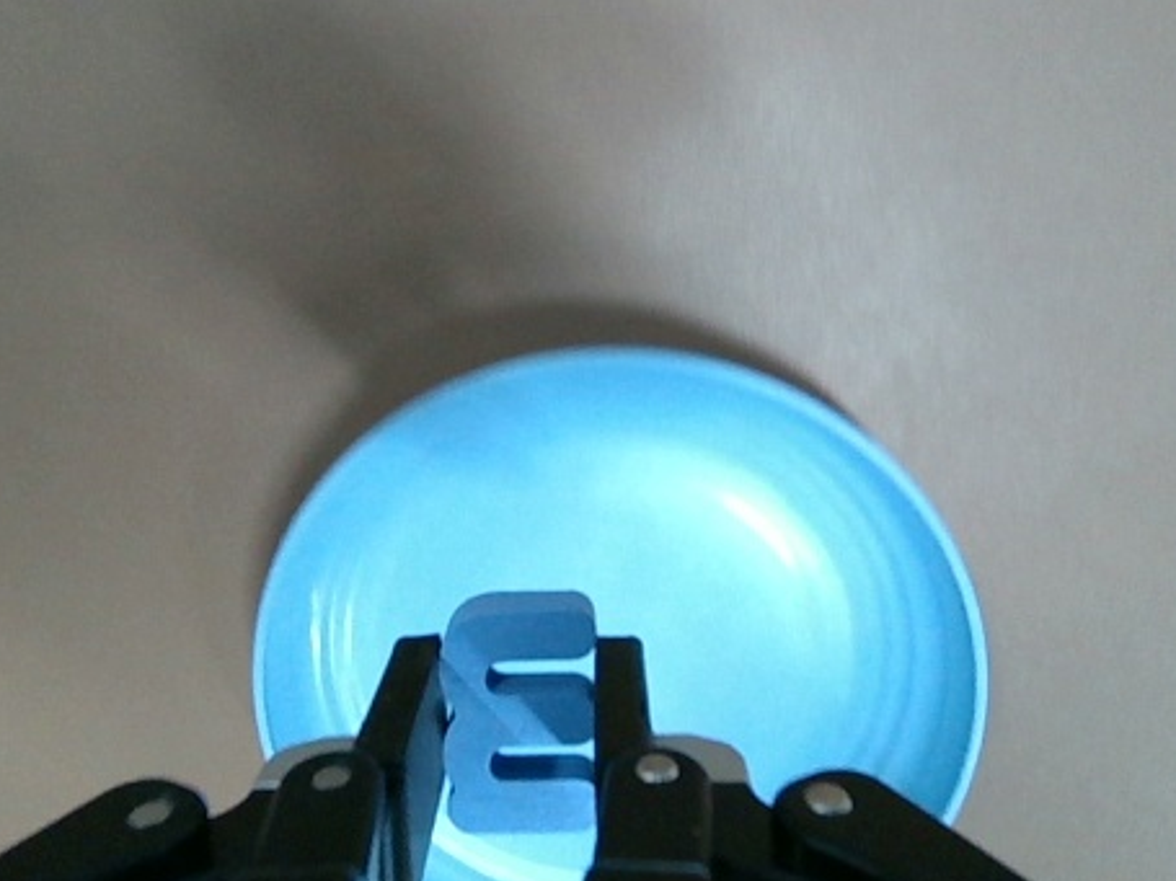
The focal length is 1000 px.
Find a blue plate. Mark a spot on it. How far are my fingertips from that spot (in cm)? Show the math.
Where the fingertips would meet: at (518, 685), depth ≈ 16.4 cm
Blue plate: at (737, 530), depth ≈ 27.5 cm
Ahead = object depth − fingertip depth = 27.5 − 16.4 = 11.1 cm
Right of the fingertips ≈ 5.3 cm
Down from the fingertips ≈ -0.2 cm
Straight-line distance = √(ahead² + right² + down²) = √(11.1² + 5.3² + (-0.2)²) = 12.3 cm
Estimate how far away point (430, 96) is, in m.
0.258
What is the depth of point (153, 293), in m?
0.272
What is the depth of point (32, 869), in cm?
9.9
